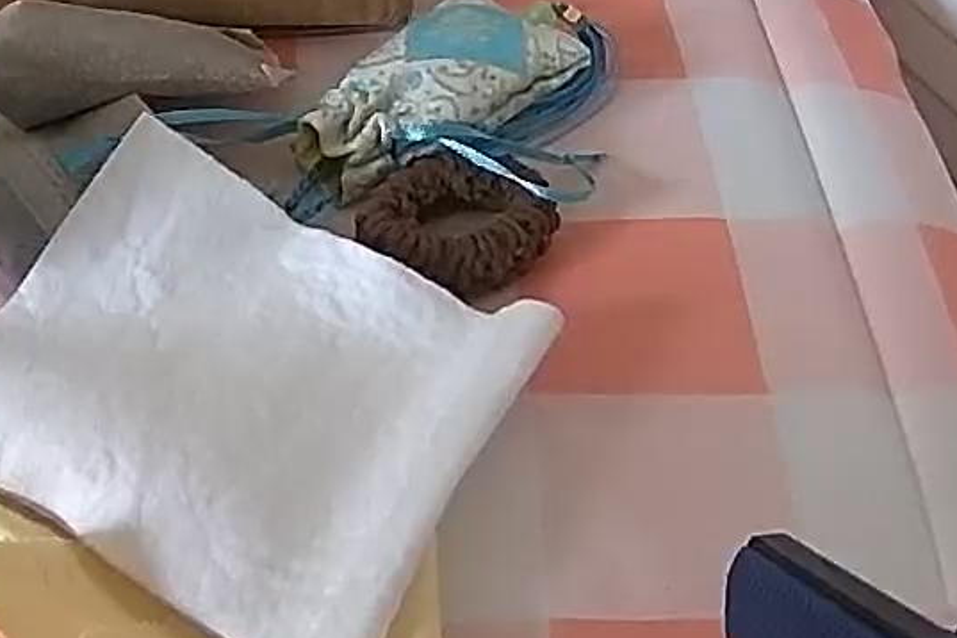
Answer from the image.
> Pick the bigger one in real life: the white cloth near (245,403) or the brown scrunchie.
the white cloth
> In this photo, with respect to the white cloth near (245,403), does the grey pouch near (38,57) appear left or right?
left
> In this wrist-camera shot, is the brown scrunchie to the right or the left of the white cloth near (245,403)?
right
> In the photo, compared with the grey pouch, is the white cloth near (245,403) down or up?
down
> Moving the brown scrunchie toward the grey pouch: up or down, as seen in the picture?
up
